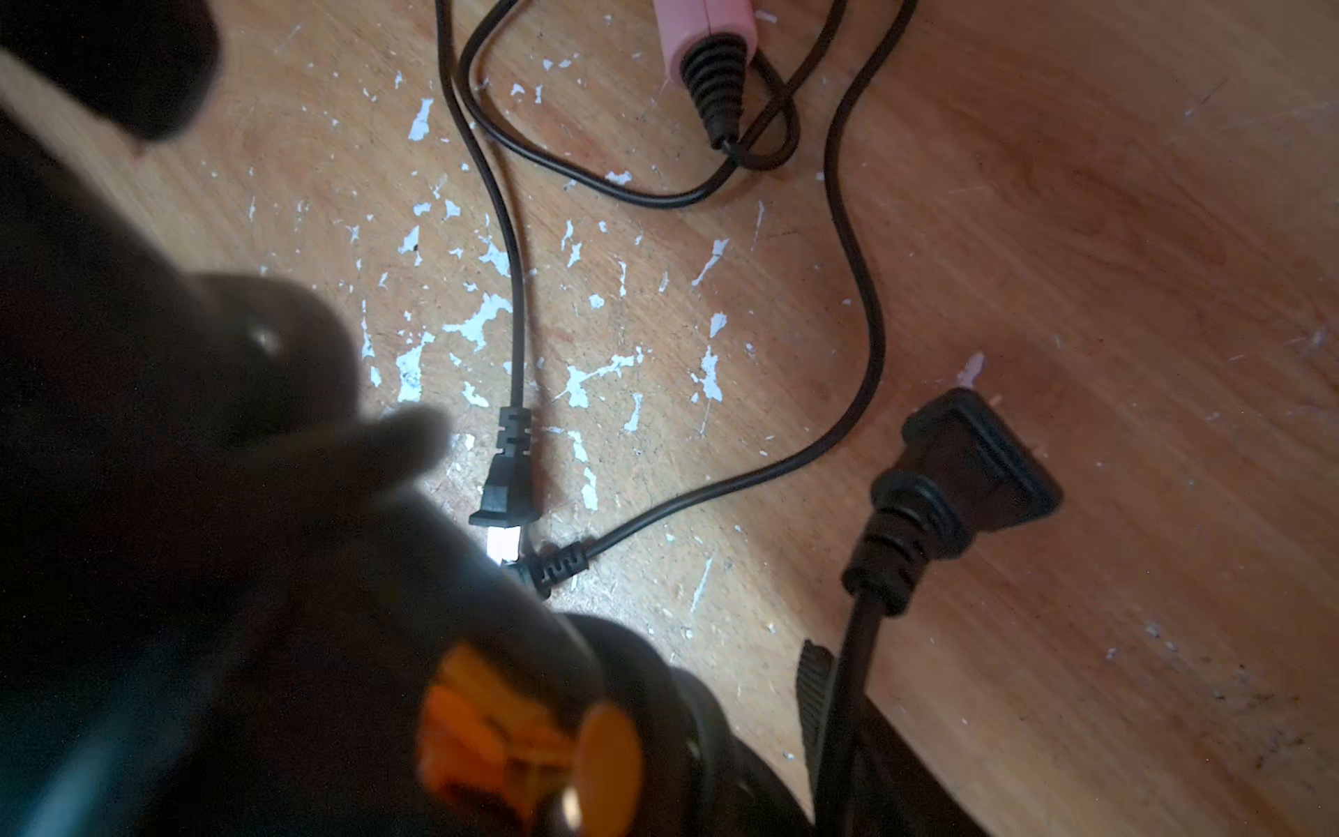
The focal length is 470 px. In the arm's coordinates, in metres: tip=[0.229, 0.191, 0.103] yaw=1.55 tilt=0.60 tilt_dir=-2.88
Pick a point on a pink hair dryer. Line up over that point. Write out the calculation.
Pink hair dryer: pixel (708, 30)
Where the gripper would land: (700, 576)
Error right in the image ≈ 0.007 m
Error up in the image ≈ 0.176 m
Image right, in the arm's axes = (cos(yaw), sin(yaw)) = (cos(1.55), sin(1.55)) = (0.021, 1.000)
Image up, in the arm's axes = (-sin(yaw), cos(yaw)) = (-1.000, 0.021)
Move = error right × image right + error up × image up = 0.007 × (0.021, 1.000) + 0.176 × (-1.000, 0.021) = (-0.176, 0.011) m
New position = tip + move = (0.229, 0.191) + (-0.176, 0.011) = (0.053, 0.202) m
Distance to move = √((-0.176)² + 0.011²) = 0.176 m
Lined up before moving (within 0.02 m)? 0.176 ≥ 0.02, so no
